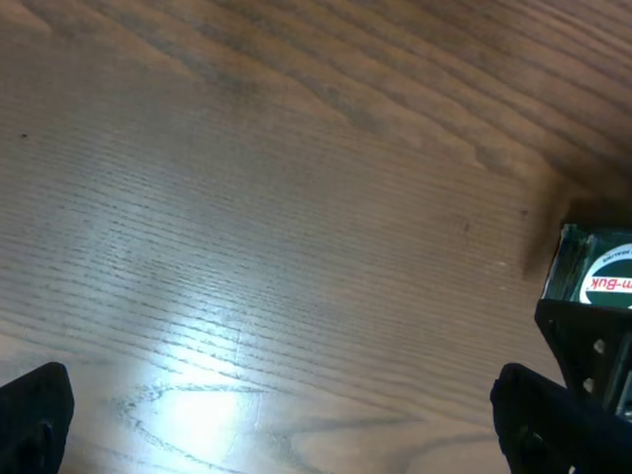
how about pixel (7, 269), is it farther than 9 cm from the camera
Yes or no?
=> Yes.
